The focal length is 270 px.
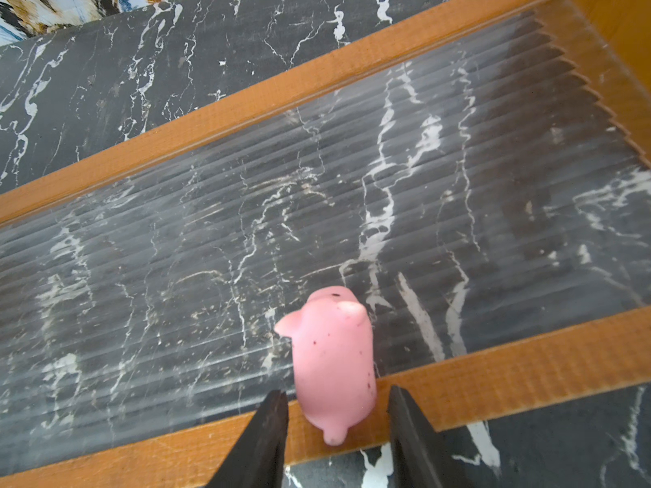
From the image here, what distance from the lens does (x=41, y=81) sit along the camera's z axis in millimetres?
284

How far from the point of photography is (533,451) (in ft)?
0.336

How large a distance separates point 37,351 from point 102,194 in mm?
100

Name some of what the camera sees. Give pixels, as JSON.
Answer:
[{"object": "pink pig", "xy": [334, 363]}]

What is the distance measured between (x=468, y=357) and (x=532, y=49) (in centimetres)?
16.3

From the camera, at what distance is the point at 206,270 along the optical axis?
0.535ft

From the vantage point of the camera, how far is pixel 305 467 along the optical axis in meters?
0.121

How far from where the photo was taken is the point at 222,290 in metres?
0.156

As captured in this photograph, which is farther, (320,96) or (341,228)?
(320,96)

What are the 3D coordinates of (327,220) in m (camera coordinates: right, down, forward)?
(0.002, -0.012, 0.153)

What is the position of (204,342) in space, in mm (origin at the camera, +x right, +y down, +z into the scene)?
(-65, 49, 149)

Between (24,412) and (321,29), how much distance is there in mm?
299

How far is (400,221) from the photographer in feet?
0.463

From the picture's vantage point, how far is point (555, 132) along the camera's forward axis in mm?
133

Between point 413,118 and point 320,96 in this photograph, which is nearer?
point 413,118

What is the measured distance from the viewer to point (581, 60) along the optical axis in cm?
13.9

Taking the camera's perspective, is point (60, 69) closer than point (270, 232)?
No

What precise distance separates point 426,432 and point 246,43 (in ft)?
0.869
